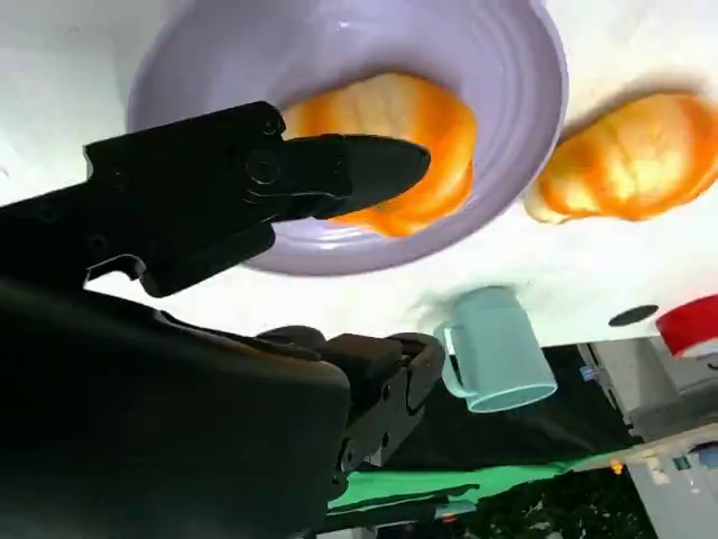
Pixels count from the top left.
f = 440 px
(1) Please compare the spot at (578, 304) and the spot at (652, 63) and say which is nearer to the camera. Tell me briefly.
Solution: The spot at (652, 63) is in front.
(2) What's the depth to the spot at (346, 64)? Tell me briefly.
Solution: Estimated at 7.2 in.
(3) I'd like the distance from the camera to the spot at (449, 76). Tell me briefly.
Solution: I'd say 7.7 in.
